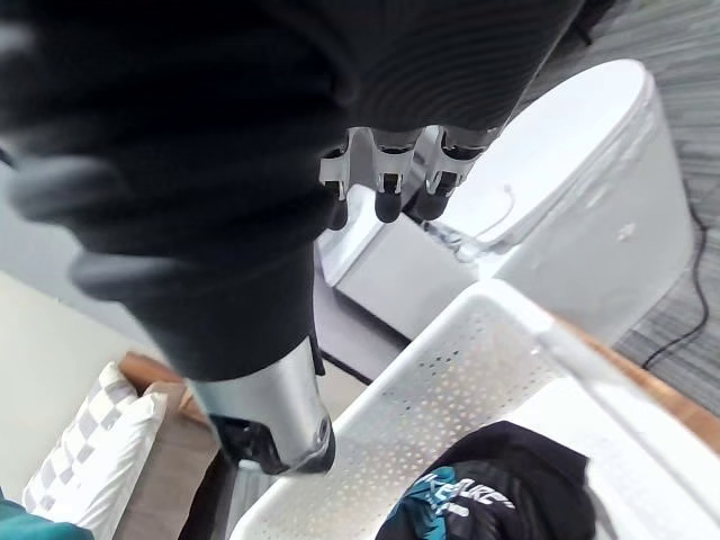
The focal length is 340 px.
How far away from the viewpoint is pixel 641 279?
0.725 m

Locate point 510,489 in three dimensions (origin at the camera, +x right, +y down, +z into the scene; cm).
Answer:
(14.1, 18.4, 30.0)

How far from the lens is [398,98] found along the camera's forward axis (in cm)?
7.5

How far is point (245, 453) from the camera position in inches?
3.32

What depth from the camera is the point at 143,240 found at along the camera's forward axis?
0.054 m

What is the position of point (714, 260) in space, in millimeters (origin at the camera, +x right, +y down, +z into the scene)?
(764, -45, 698)

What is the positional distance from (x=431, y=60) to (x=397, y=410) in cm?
37.3

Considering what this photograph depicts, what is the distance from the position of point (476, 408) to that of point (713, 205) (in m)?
0.848

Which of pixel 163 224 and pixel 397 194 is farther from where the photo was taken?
pixel 397 194

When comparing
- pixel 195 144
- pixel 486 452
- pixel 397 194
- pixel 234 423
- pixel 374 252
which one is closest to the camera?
pixel 195 144

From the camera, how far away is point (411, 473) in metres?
0.407

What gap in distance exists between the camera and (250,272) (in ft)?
0.200

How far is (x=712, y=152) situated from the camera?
2.737 feet

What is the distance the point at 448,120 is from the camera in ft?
0.281

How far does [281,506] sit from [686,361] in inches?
30.63

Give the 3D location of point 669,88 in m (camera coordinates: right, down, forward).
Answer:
(1.031, -0.626, 1.072)

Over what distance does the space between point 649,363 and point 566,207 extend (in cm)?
38.5

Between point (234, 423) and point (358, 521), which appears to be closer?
point (234, 423)

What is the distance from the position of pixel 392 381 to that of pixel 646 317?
0.719 meters

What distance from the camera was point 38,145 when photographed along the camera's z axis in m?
0.047

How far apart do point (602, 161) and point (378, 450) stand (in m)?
0.624

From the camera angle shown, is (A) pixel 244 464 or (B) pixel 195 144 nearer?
(B) pixel 195 144

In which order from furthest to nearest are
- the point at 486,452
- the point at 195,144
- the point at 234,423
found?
the point at 486,452 → the point at 234,423 → the point at 195,144
